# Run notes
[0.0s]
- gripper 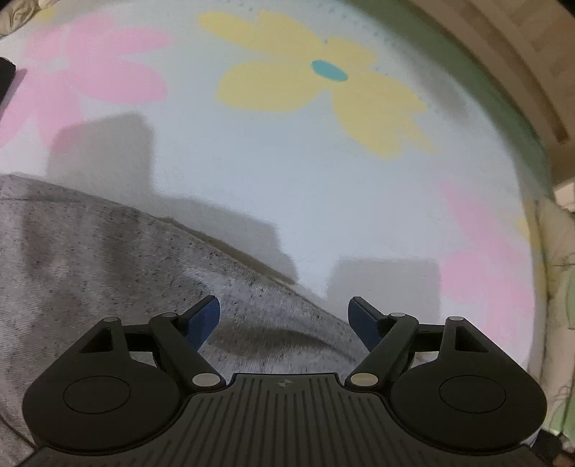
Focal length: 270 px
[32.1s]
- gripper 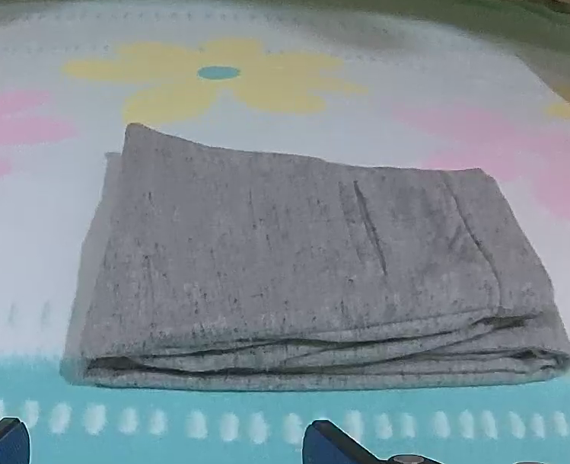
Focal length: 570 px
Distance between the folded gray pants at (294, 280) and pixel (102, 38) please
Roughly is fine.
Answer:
55 centimetres
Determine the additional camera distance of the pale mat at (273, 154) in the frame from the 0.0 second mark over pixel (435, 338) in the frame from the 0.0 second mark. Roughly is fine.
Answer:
12 centimetres
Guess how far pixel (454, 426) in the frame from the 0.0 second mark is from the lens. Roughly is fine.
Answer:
4 centimetres
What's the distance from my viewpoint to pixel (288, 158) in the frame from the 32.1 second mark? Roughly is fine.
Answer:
48 centimetres
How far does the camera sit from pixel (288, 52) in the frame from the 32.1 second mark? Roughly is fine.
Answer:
72 centimetres
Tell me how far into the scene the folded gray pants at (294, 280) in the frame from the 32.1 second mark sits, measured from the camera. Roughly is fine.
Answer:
35 centimetres
